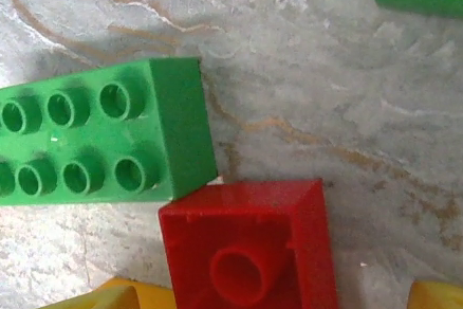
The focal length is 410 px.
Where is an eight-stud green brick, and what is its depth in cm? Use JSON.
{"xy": [89, 131], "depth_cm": 9.7}
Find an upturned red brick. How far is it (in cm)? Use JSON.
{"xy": [253, 295], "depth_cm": 8.6}
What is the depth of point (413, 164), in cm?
8.9
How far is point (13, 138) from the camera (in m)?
0.107
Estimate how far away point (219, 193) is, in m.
0.093
